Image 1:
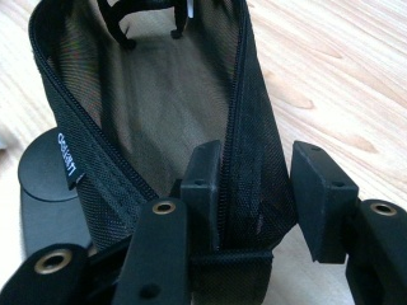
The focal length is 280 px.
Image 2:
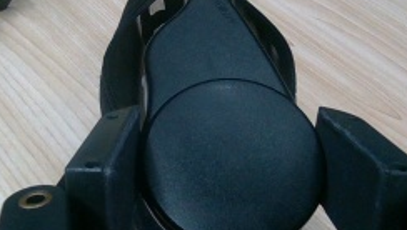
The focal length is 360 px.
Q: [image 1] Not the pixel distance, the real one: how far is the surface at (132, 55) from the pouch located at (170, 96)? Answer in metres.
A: The straight-line distance between the surface at (132, 55) and the pouch located at (170, 96) is 0.049 m.
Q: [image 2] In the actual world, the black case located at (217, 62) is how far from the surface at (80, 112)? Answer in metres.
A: As the crow flies, the black case located at (217, 62) to the surface at (80, 112) is 0.150 m.
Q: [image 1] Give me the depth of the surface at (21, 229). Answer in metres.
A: The surface at (21, 229) appears at a camera distance of 0.152 m.
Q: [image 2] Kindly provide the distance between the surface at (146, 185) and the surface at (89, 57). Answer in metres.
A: Measured in 3D, the distance from the surface at (146, 185) to the surface at (89, 57) is 0.201 m.
